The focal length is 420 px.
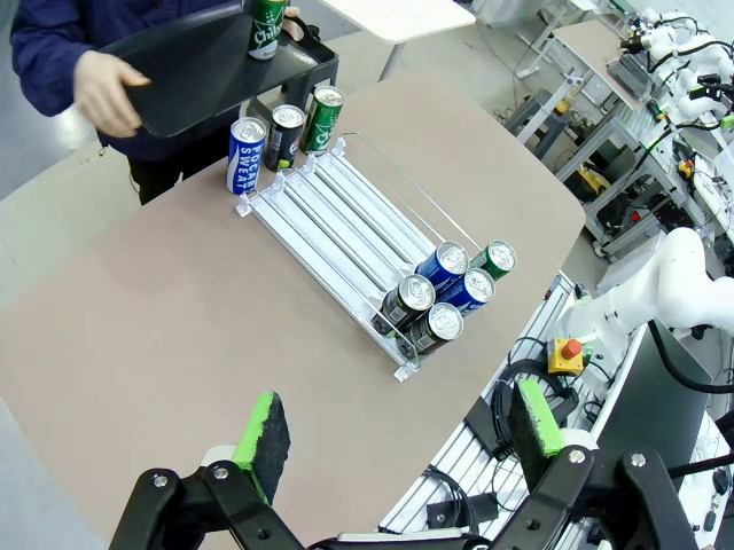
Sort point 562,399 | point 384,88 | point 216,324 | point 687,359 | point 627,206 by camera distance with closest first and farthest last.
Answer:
point 216,324 < point 562,399 < point 384,88 < point 687,359 < point 627,206

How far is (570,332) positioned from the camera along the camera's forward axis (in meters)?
0.937

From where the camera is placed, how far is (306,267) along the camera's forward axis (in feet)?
2.117

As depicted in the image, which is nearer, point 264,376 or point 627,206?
point 264,376

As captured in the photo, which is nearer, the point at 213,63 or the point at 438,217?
the point at 213,63

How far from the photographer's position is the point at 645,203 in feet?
7.050

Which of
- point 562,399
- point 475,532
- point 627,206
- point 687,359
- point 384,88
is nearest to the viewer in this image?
point 475,532

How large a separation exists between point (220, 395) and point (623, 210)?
2563mm

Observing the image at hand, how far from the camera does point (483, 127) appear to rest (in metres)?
0.967

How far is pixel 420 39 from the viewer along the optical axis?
109.98 inches

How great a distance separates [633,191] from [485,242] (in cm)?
209.8

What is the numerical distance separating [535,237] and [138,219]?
780 mm

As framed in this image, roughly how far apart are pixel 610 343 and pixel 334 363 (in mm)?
676

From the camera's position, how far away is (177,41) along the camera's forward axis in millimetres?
580

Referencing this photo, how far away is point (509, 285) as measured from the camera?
773mm

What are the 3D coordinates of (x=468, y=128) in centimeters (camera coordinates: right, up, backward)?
(24.7, 36.8, -94.3)

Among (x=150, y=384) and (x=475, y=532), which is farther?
(x=475, y=532)

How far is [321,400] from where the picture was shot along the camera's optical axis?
1.865 ft

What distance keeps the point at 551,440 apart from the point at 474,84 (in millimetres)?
3122

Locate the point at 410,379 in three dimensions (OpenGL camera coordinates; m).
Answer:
(0.067, -0.154, -0.627)

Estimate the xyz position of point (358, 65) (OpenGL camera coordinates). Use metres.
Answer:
(-0.051, 1.353, -2.384)

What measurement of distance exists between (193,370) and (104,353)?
0.132m

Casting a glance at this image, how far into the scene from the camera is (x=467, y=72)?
9.172 feet
